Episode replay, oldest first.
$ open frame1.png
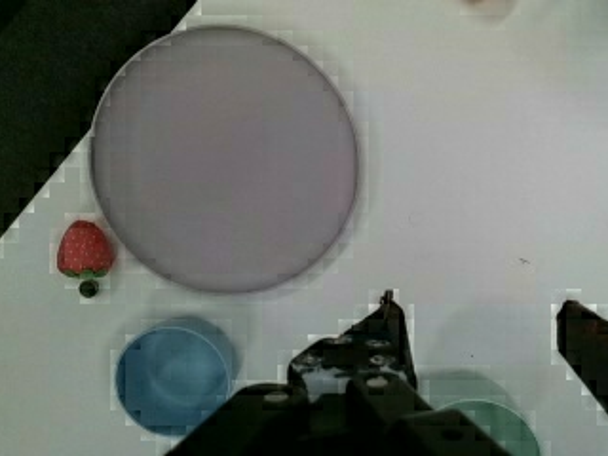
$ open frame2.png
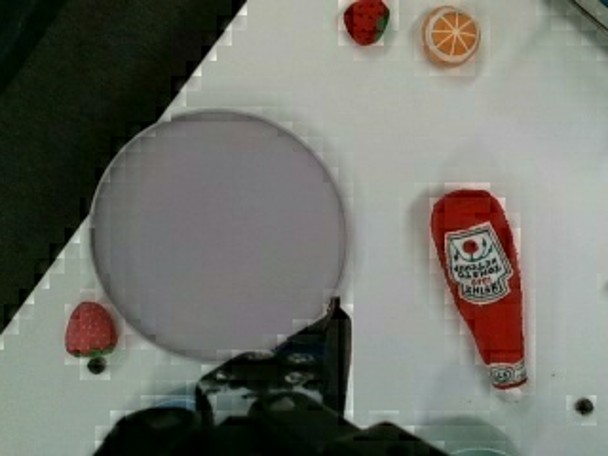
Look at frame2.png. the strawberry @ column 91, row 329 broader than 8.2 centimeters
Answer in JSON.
{"result": false}
